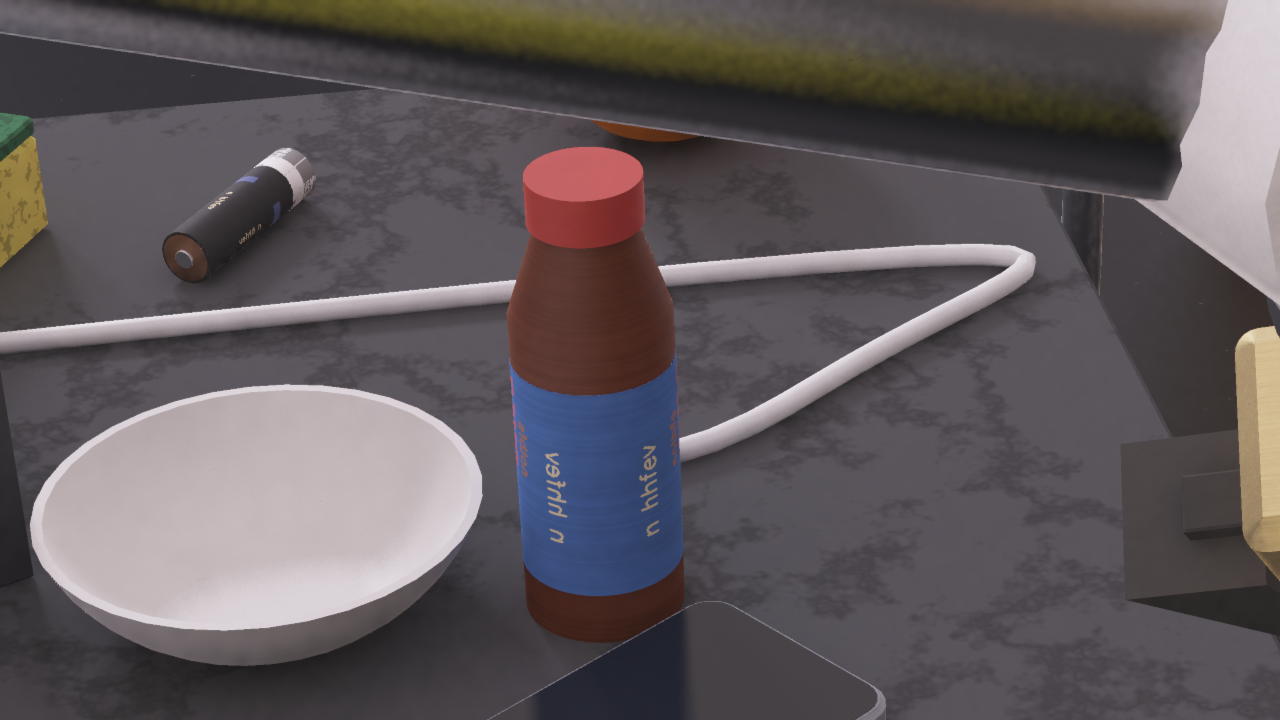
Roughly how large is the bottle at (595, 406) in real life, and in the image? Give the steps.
Actual size ≈ 13.2 cm
Edges: (580, 147), (609, 641)
Apparent size = sqrt((609 - 580)^2 + (641 - 147)^2) = 495 px
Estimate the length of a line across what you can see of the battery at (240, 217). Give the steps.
Actual size ≈ 1.8 cm
Edges: (221, 193), (256, 236)
Apparent size = sqrt((256 - 221)^2 + (236 - 193)^2) = 55 px
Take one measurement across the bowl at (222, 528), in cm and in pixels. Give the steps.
Actual size ≈ 11.7 cm
Edges: (33, 546), (479, 505)
Apparent size = sqrt((479 - 33)^2 + (546 - 505)^2) = 448 px
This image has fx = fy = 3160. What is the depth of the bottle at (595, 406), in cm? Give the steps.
Depth = focal length * actual size / apparent size = 3160 * 13.2 / 495 = 84.3 cm
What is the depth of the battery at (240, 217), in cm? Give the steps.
Depth = focal length * actual size / apparent size = 3160 * 1.8 / 55 = 103.4 cm
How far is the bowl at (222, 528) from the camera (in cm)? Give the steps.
Depth = focal length * actual size / apparent size = 3160 * 11.7 / 448 = 82.5 cm
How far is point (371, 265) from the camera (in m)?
1.02
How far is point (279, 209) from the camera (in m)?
1.04
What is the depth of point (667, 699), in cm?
79.6
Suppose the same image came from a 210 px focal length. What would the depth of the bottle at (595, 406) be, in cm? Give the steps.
Depth = focal length * actual size / apparent size = 210 * 13.2 / 495 = 5.6 cm
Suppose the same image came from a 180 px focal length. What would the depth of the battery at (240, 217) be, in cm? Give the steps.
Depth = focal length * actual size / apparent size = 180 * 1.8 / 55 = 5.9 cm
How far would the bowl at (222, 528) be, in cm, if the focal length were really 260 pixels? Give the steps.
Depth = focal length * actual size / apparent size = 260 * 11.7 / 448 = 6.8 cm
